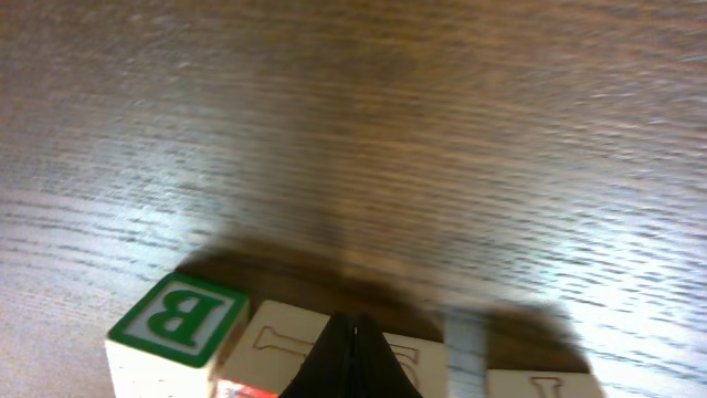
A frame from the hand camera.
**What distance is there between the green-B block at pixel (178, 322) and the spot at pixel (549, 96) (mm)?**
114

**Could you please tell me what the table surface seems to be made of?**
Dark brown wood

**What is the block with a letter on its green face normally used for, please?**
Playing and learning letters

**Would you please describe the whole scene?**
A few blocks sit along the bottom edge of a brown, wood-grained surface, including one with a green face and others with pale faces and dark outlines. The dark tips of a gripper reach in from the bottom, and most of the surface is bare with light shining on it.

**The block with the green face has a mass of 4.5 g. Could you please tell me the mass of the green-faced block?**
The green-faced block has a mass of 4.5 g.

